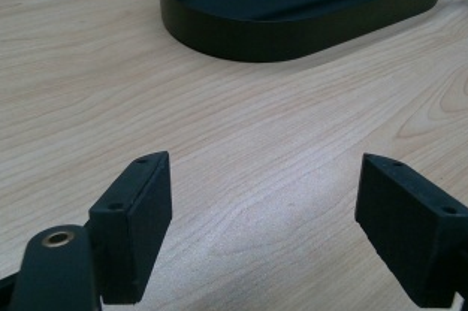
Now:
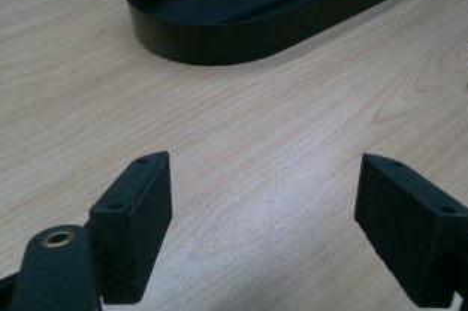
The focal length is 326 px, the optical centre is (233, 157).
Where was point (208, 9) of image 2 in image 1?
[237, 4]
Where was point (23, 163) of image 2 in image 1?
[42, 138]
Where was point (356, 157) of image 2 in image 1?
hidden
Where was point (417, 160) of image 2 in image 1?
[440, 180]
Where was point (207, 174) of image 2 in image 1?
[229, 170]
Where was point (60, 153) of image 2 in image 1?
[81, 132]
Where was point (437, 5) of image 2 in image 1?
[465, 27]
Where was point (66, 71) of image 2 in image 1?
[90, 49]
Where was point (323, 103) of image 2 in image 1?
[349, 112]
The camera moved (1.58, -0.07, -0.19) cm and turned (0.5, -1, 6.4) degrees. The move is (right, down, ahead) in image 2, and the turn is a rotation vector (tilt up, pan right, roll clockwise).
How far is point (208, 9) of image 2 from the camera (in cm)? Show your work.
Match in image 1: (237, 4)
Lens distortion: small
Corrected for the turn = (237, 4) rotated by (-0.5, 1, -6.4) degrees = (226, 8)
Shift in x = 226 - 208 = 18 px
Pixels from centre = 226 - 233 = -7 px
Depth = (focal length * move right - pixels from centre * move ahead) / shift = (326 * 1.58 - (-7) * (-0.19)) / 18 = (515.08 - 1.33) / 18 = 513.75 / 18 = 28.5 cm
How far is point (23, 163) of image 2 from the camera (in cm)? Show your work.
Match in image 1: (42, 138)
Lens distortion: small
Corrected for the turn = (42, 138) rotated by (-0.5, 1, -6.4) degrees = (49, 162)
Shift in x = 49 - 23 = 26 px
Pixels from centre = 49 - 233 = -184 px
Depth = (focal length * move right - pixels from centre * move ahead) / shift = (326 * 1.58 - (-184) * (-0.19)) / 26 = (515.08 - 34.96) / 26 = 480.12 / 26 = 18.5 cm
